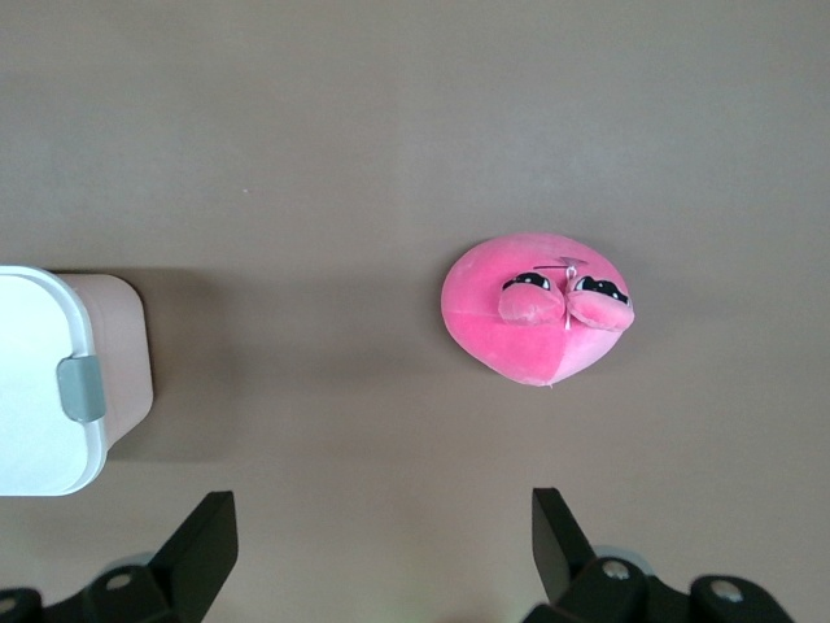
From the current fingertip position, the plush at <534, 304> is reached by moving one hundred three millimetres to the right, forty millimetres up and two hundred thirty millimetres forward.
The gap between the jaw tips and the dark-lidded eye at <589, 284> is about three hundred eight millimetres.
